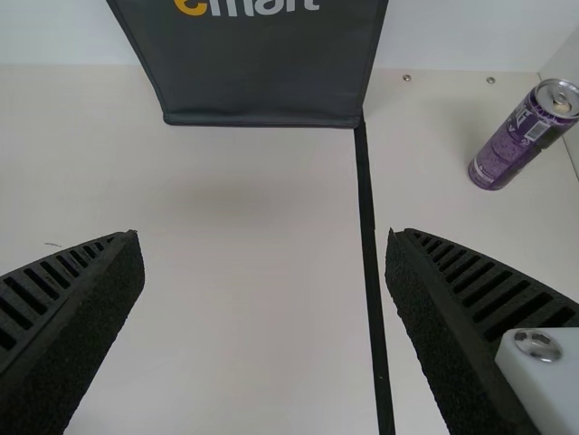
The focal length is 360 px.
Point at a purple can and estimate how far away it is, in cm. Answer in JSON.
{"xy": [521, 140], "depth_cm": 40.4}
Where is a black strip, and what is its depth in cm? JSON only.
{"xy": [369, 227], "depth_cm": 47.0}
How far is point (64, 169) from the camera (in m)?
0.496
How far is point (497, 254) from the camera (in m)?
0.459
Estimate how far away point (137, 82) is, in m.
0.563
